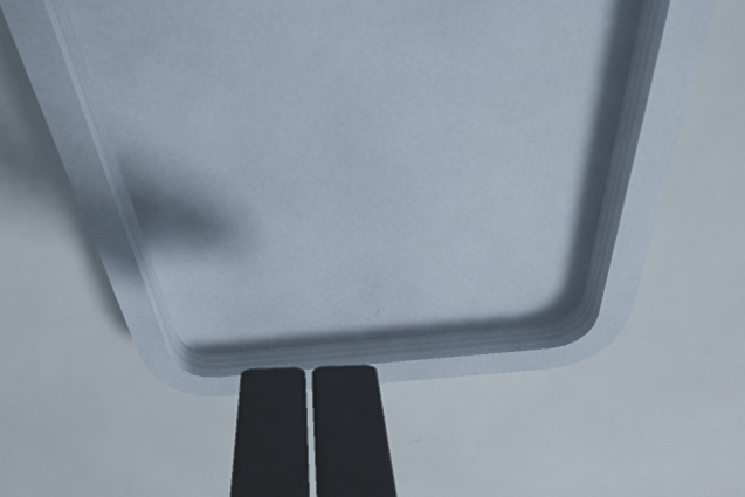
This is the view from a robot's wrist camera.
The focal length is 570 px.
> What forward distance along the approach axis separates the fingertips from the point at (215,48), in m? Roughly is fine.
~0.03 m.
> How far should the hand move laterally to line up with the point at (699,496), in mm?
Right: 126 mm.
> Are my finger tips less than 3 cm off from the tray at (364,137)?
No.
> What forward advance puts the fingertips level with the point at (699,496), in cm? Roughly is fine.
~3 cm.
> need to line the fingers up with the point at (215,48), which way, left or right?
Left.
